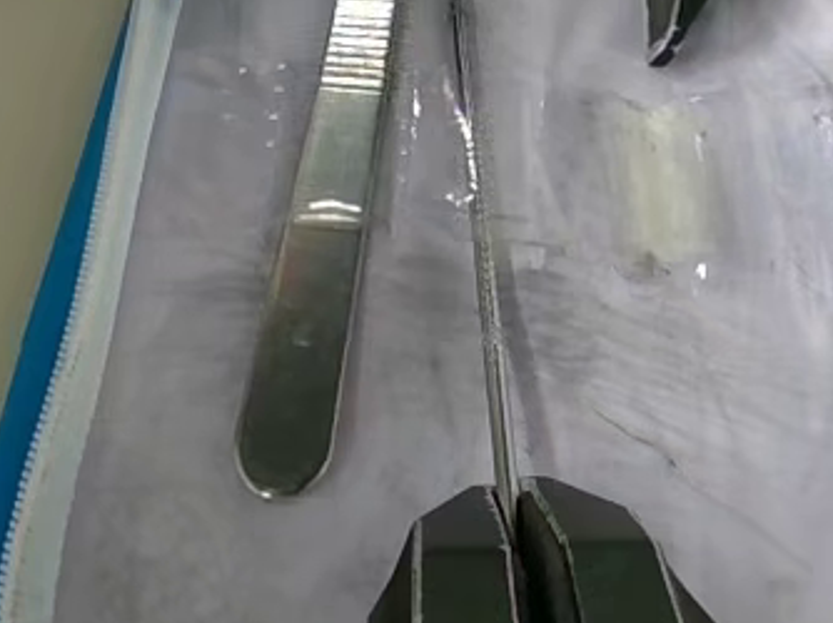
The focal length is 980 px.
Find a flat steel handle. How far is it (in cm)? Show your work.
Position in the image: (315, 237)
Edges: (291, 192), (370, 206)
Size in pixels = √((370 − 291)² + (206 − 192)²) = 80 px
Physical size ≈ 1.1 cm
Distance from the camera = focal length × physical size ÷ size in pixels = 980 × 1.1 ÷ 80 = 13.5 cm
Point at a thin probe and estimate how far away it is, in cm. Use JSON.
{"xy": [480, 265], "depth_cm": 13.2}
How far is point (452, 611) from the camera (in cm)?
6.9
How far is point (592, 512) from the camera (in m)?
0.088
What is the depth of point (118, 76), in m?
0.145
